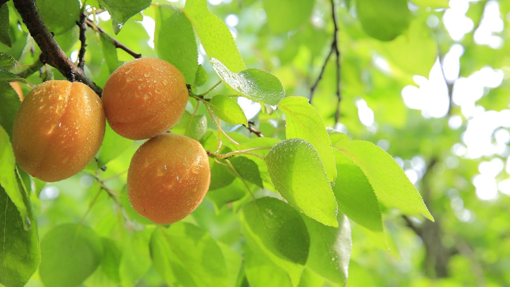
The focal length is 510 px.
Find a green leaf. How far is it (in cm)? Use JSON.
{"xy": [386, 178], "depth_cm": 28.2}
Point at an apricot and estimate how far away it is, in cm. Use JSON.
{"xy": [58, 129], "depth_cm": 22.4}
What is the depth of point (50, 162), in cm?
22.5
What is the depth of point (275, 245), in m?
0.29
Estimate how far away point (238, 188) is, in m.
0.32
